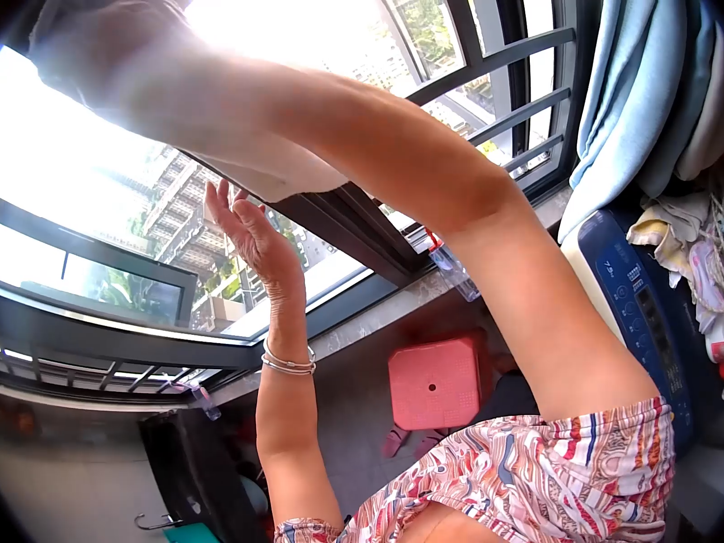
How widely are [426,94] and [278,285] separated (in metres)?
0.28

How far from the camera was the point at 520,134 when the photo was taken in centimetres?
52.8

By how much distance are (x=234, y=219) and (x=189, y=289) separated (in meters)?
0.98

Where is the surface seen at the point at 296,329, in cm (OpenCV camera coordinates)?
(-7.0, 6.2, 28.6)

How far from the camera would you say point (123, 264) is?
34.41 inches

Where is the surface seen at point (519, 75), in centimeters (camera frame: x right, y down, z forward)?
(28.9, -36.3, 35.7)

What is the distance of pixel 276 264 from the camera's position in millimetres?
263

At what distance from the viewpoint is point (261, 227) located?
251 millimetres

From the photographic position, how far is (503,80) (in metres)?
0.38

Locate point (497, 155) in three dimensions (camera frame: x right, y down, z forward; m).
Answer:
(0.359, -0.308, 0.632)

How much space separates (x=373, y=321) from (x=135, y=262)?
1.01 meters

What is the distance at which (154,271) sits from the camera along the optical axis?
2.998ft

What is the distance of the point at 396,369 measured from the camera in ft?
2.75

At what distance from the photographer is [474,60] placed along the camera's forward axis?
0.25 m

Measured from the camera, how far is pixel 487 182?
0.15m

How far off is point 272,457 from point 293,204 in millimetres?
295
